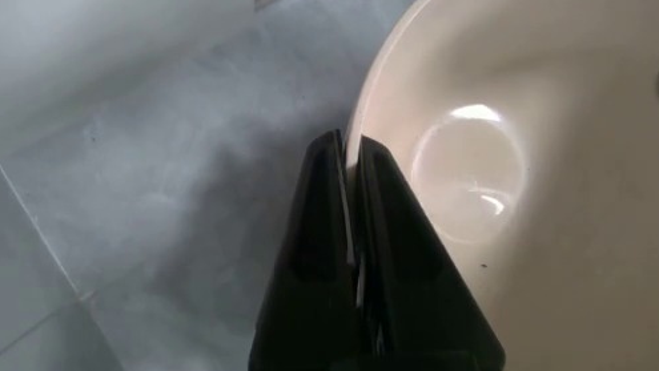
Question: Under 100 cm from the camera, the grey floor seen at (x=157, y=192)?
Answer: Yes

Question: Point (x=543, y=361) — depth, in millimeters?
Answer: 146 mm

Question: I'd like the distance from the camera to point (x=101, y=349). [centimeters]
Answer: 65.8 cm

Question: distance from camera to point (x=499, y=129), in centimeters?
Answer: 17.0 cm

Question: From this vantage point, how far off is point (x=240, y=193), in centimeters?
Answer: 68.5 cm

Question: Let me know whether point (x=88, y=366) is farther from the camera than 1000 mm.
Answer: No

